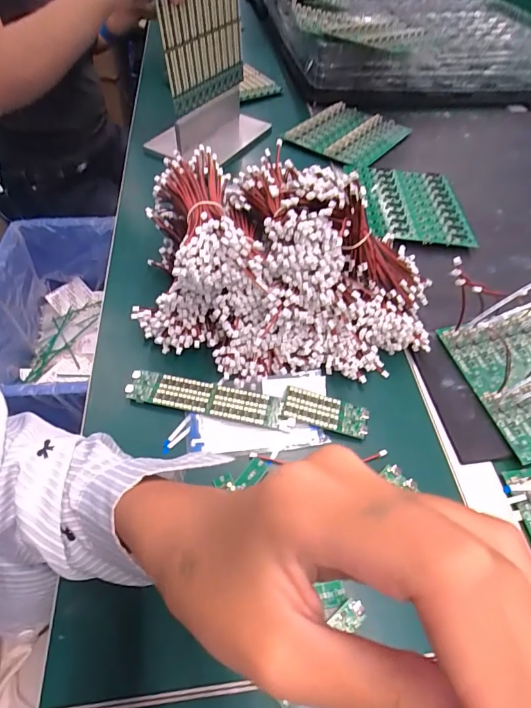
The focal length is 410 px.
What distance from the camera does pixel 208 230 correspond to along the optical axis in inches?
13.76

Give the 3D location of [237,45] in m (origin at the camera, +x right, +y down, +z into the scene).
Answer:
(-0.050, -0.555, 0.729)

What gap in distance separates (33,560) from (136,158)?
2.018ft

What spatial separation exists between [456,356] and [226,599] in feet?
1.33

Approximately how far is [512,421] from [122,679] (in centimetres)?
40.0

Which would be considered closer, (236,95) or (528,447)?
(528,447)

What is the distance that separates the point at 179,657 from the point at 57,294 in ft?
2.51

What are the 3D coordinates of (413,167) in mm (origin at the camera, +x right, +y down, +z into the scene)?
(258, -325, 708)

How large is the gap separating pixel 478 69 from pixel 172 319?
822 mm

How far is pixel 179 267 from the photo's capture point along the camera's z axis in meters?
0.36

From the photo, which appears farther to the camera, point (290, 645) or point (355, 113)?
point (355, 113)

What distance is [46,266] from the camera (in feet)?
2.74

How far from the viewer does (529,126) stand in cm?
77.9

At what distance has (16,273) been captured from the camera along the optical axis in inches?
28.78

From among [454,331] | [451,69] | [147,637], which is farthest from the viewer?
[451,69]

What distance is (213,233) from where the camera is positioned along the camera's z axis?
13.83 inches

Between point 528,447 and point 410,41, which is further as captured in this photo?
point 410,41

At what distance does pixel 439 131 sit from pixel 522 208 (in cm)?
24.4

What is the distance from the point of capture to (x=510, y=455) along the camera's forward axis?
38.9cm

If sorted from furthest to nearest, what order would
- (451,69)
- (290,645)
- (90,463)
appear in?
(451,69)
(90,463)
(290,645)

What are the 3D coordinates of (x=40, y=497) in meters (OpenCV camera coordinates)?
(-0.139, 0.088, 0.250)

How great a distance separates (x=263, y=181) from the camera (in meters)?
0.43

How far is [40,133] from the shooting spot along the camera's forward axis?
750mm
